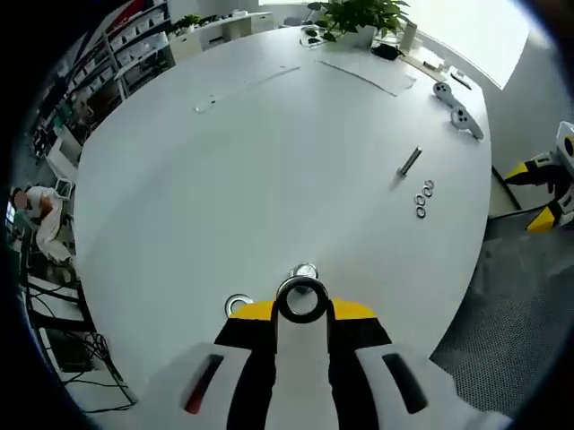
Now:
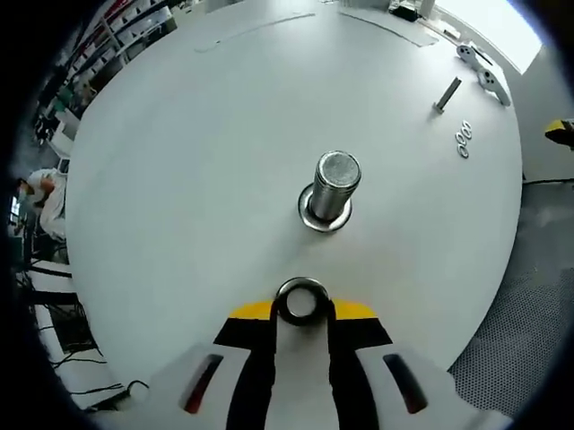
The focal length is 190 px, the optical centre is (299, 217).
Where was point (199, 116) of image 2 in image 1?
[205, 194]
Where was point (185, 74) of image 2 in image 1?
[186, 140]
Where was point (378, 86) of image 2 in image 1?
[349, 162]
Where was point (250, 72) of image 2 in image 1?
[244, 150]
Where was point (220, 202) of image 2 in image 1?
[230, 270]
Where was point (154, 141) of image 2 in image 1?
[168, 209]
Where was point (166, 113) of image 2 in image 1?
[174, 183]
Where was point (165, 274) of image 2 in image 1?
[191, 318]
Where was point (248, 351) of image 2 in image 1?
on the gripper
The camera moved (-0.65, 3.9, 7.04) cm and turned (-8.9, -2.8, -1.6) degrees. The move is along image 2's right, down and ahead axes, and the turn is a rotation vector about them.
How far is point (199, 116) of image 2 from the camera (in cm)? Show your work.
Match in image 1: (205, 194)
Lens distortion: too large to triangulate
Depth: about 16.6 cm
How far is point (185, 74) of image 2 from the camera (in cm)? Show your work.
Match in image 1: (186, 140)
Lens distortion: too large to triangulate
Depth: about 19.6 cm
